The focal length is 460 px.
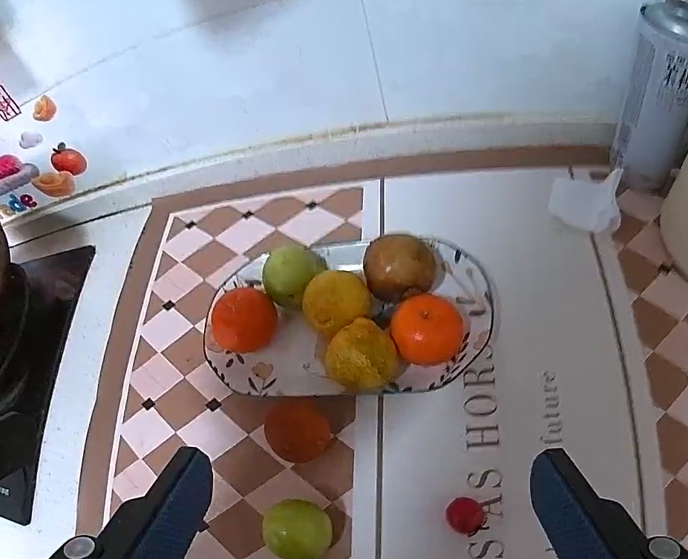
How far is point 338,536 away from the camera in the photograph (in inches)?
13.38

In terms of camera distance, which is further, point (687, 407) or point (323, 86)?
point (323, 86)

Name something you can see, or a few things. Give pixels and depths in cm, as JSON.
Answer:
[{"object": "tabletop", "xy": [521, 284], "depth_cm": 42.5}, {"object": "green fruit", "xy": [295, 529], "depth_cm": 30.2}, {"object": "plate", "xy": [472, 280], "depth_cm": 41.6}]

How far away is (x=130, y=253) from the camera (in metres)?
0.59

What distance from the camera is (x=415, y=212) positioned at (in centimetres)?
50.2

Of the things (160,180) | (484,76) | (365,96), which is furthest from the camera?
(160,180)

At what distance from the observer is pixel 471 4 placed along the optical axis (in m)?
0.38

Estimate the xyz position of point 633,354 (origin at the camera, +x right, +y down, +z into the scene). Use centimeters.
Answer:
(26.6, 6.3, 35.9)

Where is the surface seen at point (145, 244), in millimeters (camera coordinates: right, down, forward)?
(-271, -52, 586)

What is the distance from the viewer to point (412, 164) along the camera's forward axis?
21.45 inches

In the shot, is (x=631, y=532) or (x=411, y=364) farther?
(x=411, y=364)

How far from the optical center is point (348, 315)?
1.272ft

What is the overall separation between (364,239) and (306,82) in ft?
0.62

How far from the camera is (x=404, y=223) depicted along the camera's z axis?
1.632 feet

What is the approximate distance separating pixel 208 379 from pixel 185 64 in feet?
1.14

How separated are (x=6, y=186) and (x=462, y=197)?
0.70m

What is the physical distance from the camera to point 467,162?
0.53m

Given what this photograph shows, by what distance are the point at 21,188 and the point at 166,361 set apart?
431 mm
